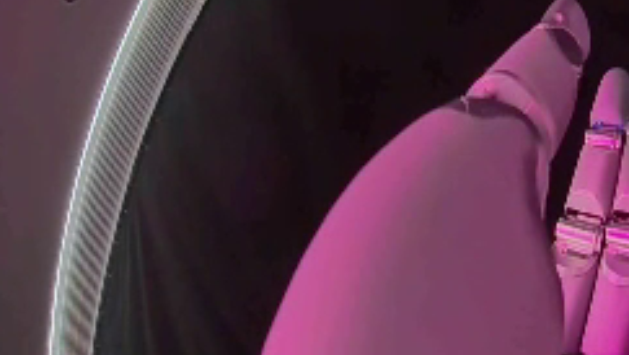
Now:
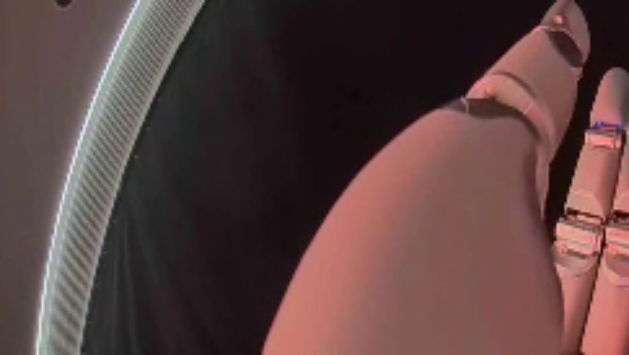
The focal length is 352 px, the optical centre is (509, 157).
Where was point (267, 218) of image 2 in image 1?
[279, 201]
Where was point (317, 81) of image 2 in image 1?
[326, 64]
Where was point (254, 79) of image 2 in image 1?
[264, 64]
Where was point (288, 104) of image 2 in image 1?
[298, 88]
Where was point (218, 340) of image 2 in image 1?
[232, 324]
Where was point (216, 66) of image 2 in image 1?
[224, 53]
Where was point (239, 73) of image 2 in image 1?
[248, 59]
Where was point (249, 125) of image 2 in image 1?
[259, 110]
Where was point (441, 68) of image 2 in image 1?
[450, 47]
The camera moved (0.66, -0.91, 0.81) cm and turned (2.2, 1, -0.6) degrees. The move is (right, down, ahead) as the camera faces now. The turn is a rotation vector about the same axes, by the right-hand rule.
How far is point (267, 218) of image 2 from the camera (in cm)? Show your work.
Match in image 1: (279, 201)
Lens distortion: too large to triangulate
Depth ≈ 66.2 cm
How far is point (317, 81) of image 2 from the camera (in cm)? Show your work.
Match in image 1: (326, 64)
Lens distortion: too large to triangulate
Depth ≈ 74.0 cm
